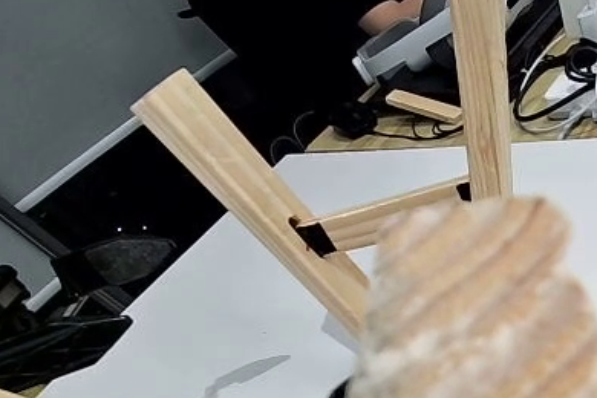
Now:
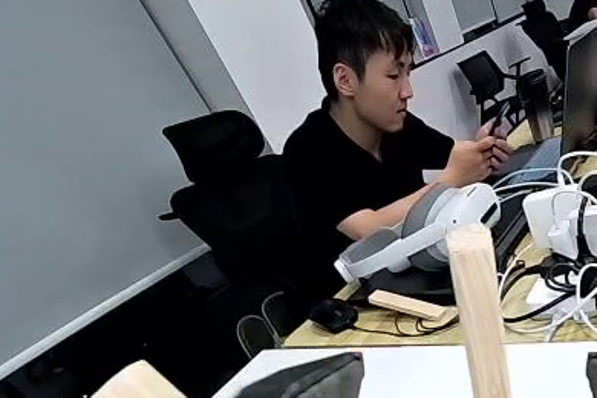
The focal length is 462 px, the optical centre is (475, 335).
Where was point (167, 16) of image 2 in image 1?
out of view
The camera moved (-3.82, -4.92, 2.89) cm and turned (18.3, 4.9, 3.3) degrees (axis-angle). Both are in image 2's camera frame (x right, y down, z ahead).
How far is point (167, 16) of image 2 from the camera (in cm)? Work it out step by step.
In image 1: out of view, so can't triangulate
Estimated depth ≈ 134.9 cm
